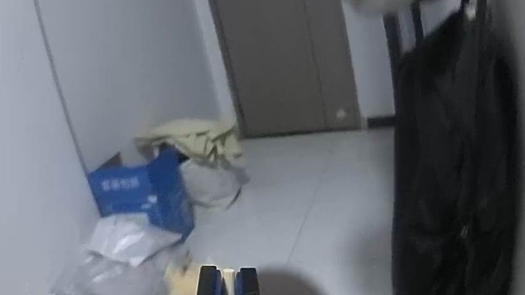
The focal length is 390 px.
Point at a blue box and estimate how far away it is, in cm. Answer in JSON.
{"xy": [151, 188], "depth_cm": 141.0}
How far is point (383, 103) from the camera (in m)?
2.345
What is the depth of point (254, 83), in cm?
262.4
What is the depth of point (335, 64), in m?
2.360
